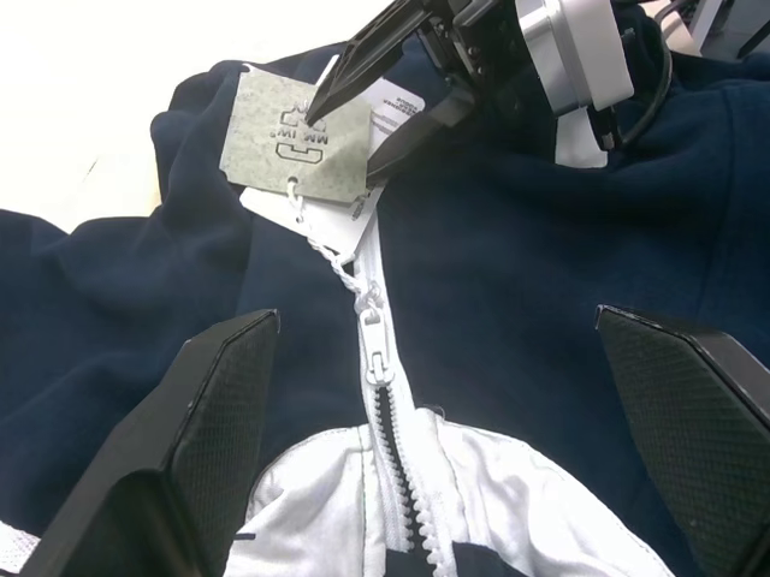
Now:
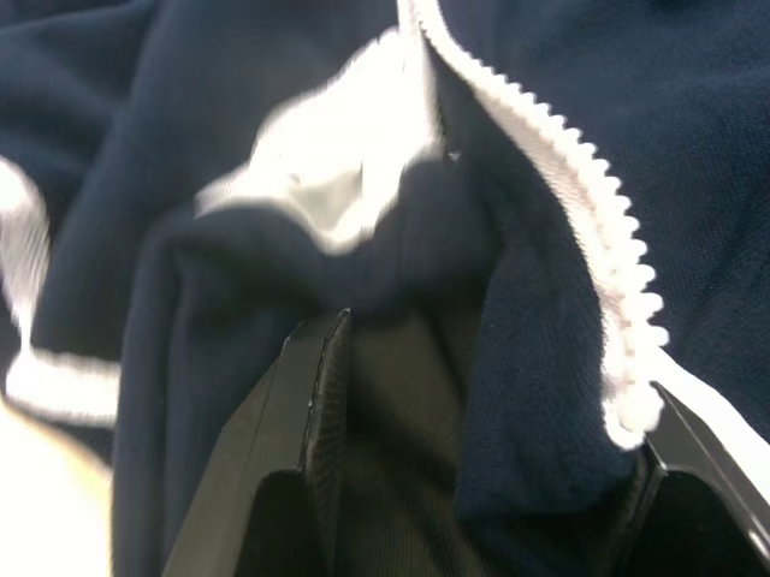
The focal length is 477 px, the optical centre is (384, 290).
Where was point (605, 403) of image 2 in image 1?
out of view
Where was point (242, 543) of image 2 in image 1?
on the gripper
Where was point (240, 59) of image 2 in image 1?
[291, 374]
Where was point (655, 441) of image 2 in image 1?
out of view
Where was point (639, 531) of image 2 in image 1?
out of view
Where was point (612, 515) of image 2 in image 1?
out of view
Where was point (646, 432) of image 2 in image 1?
out of view
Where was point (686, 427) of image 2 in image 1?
out of view
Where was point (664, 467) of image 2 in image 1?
out of view
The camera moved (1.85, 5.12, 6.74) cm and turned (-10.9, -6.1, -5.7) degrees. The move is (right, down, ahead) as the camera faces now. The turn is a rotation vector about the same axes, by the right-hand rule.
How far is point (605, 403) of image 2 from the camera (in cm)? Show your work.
Match in image 1: out of view, so can't triangulate
Depth by eye ≈ 6.1 cm
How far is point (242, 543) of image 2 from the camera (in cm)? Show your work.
Match in image 1: it moves with the camera, so can't triangulate
Depth by eye ≈ 5.3 cm
